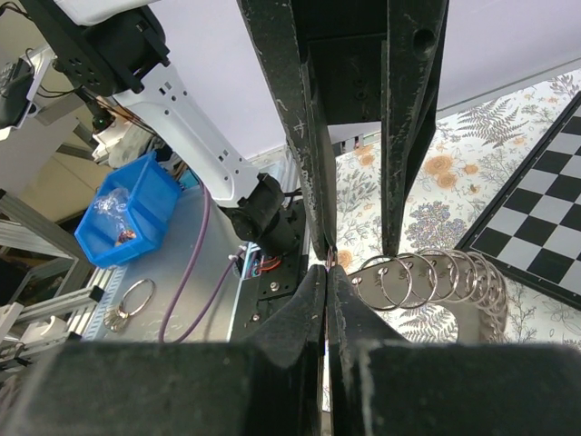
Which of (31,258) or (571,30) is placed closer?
(571,30)

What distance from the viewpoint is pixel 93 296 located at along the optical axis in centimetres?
86.7

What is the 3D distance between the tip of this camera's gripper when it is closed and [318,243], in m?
0.013

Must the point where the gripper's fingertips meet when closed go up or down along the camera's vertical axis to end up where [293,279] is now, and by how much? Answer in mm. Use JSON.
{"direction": "down", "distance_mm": 74}

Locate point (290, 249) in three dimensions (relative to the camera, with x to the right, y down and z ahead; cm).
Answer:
(0.2, 5.1, 64.1)

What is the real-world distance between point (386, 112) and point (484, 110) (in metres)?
0.592

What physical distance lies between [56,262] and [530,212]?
2.797 metres

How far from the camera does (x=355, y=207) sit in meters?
0.644

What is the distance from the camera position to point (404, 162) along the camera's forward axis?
14.3 centimetres

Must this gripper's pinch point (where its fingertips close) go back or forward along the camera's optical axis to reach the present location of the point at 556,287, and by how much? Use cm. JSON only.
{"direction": "forward", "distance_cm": 23.0}

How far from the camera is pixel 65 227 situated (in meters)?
2.943

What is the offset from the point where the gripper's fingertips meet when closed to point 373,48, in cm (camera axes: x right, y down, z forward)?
(1.9, -8.8, 0.7)

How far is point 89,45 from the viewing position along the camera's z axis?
0.393 m

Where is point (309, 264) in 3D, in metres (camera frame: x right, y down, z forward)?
(0.031, 0.074, 0.620)

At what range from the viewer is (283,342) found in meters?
0.077

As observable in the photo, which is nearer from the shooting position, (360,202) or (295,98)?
(295,98)

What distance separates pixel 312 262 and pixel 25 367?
680 millimetres

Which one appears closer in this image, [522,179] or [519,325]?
[519,325]

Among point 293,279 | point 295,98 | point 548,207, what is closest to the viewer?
point 295,98

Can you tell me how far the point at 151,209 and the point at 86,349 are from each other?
0.897 m

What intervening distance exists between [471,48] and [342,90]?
2.122 ft

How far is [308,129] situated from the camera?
149 mm

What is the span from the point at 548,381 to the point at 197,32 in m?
0.816

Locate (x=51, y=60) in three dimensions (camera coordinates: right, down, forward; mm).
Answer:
(-405, -268, 710)

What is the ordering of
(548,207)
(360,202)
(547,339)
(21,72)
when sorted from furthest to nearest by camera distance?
1. (21,72)
2. (360,202)
3. (548,207)
4. (547,339)

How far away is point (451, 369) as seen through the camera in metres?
0.030

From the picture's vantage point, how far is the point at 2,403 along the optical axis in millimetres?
871
